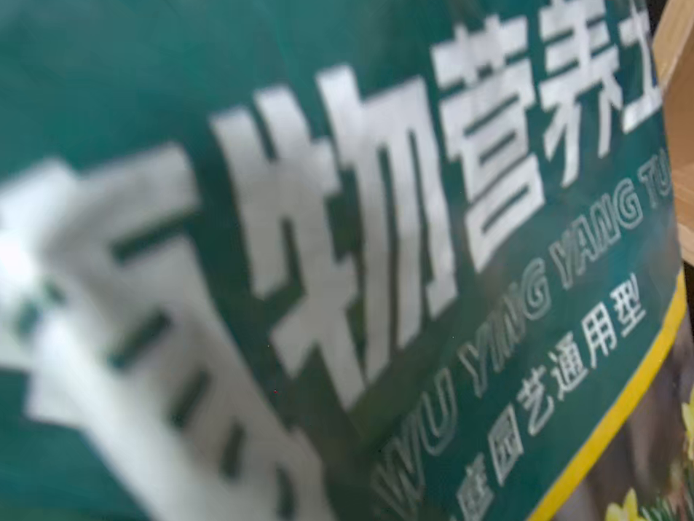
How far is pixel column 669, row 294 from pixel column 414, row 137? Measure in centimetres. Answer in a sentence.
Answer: The distance of pixel column 669, row 294 from pixel column 414, row 137 is about 8.1 cm.
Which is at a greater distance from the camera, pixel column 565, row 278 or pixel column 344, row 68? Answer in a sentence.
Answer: Of the pair pixel column 565, row 278 and pixel column 344, row 68, the one farther out is pixel column 565, row 278.
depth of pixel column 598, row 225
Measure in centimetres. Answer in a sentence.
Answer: The camera sees pixel column 598, row 225 at a depth of 9.7 cm.
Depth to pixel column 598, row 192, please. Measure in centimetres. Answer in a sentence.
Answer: Looking through the camera, pixel column 598, row 192 is about 9.7 cm away.
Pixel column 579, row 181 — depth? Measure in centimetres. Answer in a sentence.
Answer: The z-distance from the camera to pixel column 579, row 181 is 9.4 cm.
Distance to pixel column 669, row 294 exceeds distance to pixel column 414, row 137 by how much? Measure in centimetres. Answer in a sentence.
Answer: With pixel column 414, row 137 set to zero depth, pixel column 669, row 294 sits at 4.1 cm.
